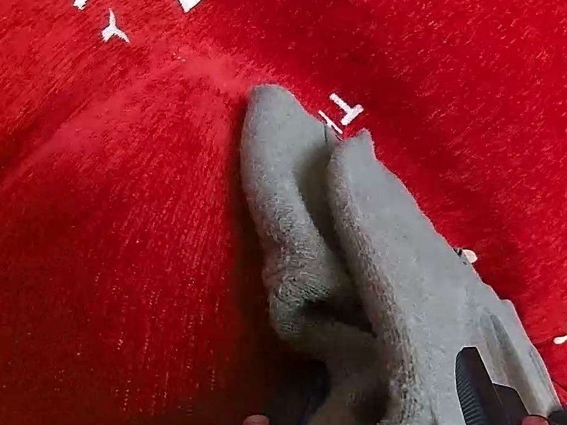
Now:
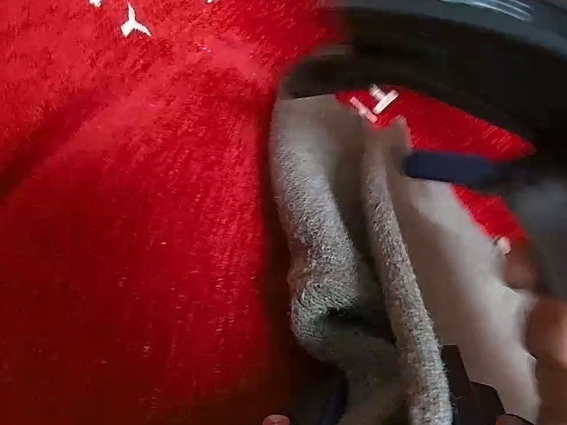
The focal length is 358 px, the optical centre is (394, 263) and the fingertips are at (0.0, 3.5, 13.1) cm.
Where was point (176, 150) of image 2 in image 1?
[151, 154]
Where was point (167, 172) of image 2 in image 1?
[141, 175]
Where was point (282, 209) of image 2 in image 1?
[254, 210]
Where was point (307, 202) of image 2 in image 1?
[278, 203]
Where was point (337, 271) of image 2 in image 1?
[311, 265]
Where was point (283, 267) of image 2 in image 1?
[256, 266]
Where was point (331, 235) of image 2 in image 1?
[303, 232]
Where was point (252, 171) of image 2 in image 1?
[223, 176]
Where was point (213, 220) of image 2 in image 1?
[185, 222]
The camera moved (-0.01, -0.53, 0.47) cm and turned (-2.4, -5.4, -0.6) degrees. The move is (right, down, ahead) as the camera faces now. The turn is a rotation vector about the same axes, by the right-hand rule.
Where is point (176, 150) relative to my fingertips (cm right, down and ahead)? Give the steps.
In image 1: (151, 154)
Lens distortion: too large to triangulate
Depth ≈ 12.5 cm
Right of the camera ≈ -9.2 cm
Down from the camera ≈ -4.8 cm
Offset = (right, down, depth) - fingertips = (-9.2, -4.8, 12.5) - (0.0, 3.5, 13.1) = (-9.2, -8.3, -0.6) cm
Between the fingers? no
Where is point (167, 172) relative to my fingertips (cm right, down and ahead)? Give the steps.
In image 1: (141, 175)
Lens distortion: too large to triangulate
Depth ≈ 11.6 cm
Right of the camera ≈ -8.9 cm
Down from the camera ≈ -3.6 cm
Offset = (right, down, depth) - fingertips = (-8.9, -3.6, 11.6) - (0.0, 3.5, 13.1) = (-8.9, -7.1, -1.5) cm
Between the fingers? no
